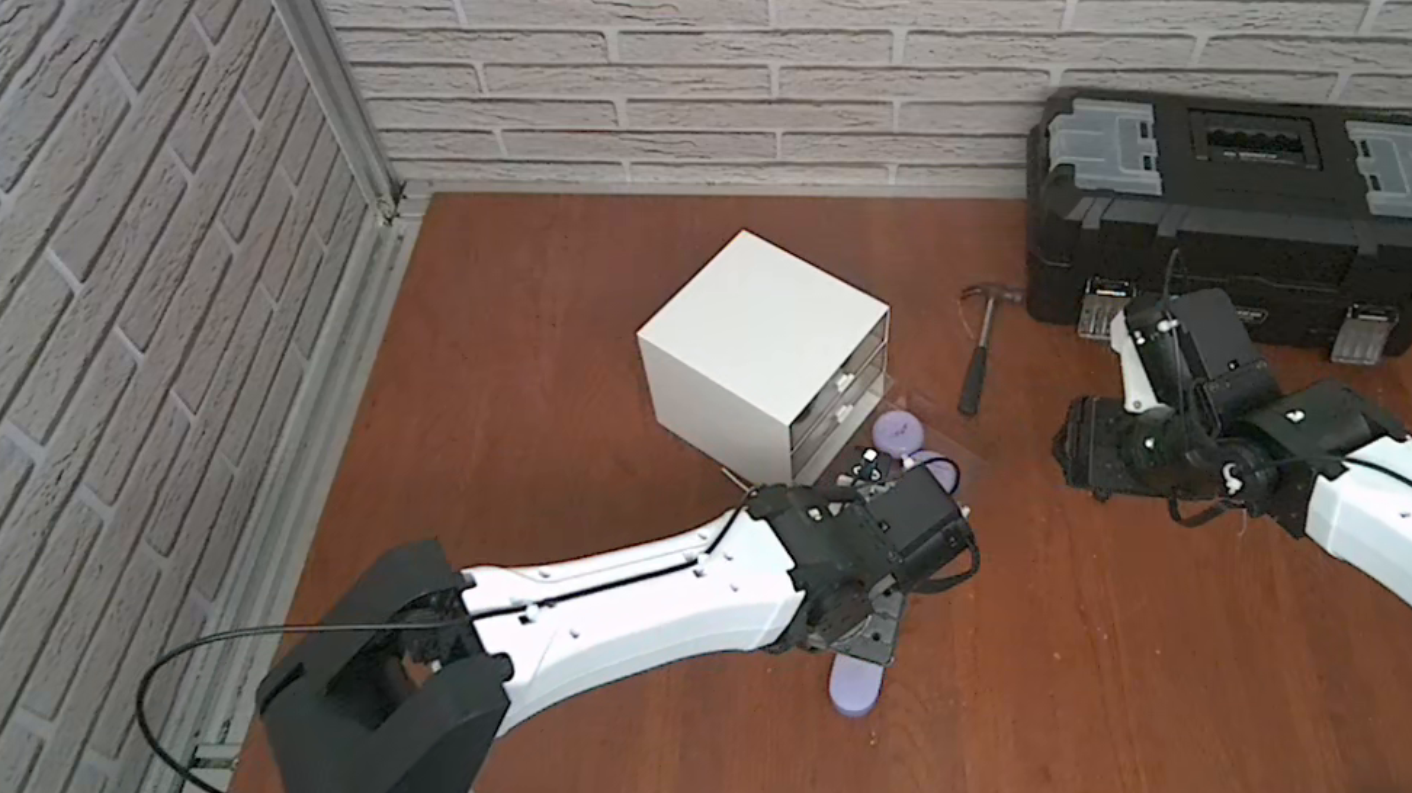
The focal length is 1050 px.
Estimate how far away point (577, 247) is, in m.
1.182
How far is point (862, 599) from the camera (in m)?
0.601
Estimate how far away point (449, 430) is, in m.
1.026
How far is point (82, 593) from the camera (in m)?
0.770
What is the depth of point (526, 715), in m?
0.466
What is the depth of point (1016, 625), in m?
0.903
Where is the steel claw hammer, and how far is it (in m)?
(991, 295), 1.120 m
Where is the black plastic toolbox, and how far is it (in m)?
(1157, 211), 0.980 m
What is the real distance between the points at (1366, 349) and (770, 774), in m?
0.697
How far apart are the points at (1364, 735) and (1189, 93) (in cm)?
65.6
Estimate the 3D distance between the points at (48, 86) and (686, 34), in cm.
55.5
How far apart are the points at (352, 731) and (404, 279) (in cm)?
77.3
